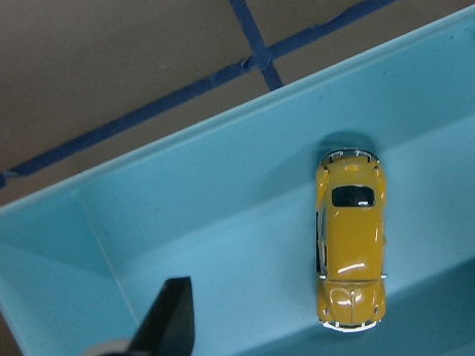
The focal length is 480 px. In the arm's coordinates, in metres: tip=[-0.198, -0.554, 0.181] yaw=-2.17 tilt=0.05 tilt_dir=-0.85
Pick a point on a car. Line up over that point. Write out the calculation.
Car: pixel (351, 199)
Spot straight below the gripper: (316, 192)
Offset right in the picture ≈ 0.022 m
Offset up in the picture ≈ -0.002 m
Picture right, in the arm's axes = (cos(yaw), sin(yaw)) = (cos(-2.17), sin(-2.17)) = (-0.564, -0.826)
Picture up, in the arm's axes = (-sin(yaw), cos(yaw)) = (0.826, -0.564)
Move = offset right × picture right + offset up × picture up = 0.022 × (-0.564, -0.826) + (-0.002) × (0.826, -0.564) = (-0.014, -0.017) m
New position = tip + move = (-0.198, -0.554) + (-0.014, -0.017) = (-0.212, -0.571) m
Length of the move = √((-0.014)² + (-0.017)²) = 0.022 m
Lined up before the move (within 0.02 m)? 0.022 ≥ 0.02, so no
